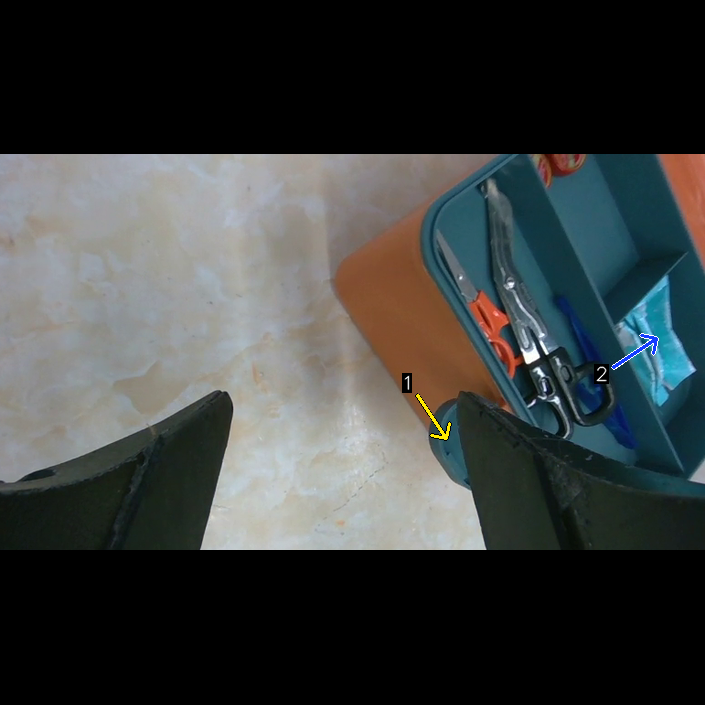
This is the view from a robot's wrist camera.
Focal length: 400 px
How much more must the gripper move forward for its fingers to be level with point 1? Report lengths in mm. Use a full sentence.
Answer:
In the gripper's forward direction, the gap from the tips to point 1 measures 8 mm.
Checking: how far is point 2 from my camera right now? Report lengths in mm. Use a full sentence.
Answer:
The distance from the camera to point 2 is 242 mm.
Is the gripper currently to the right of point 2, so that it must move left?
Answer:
nope
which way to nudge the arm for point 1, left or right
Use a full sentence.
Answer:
Relative to my fingers, point 1 is on my right.
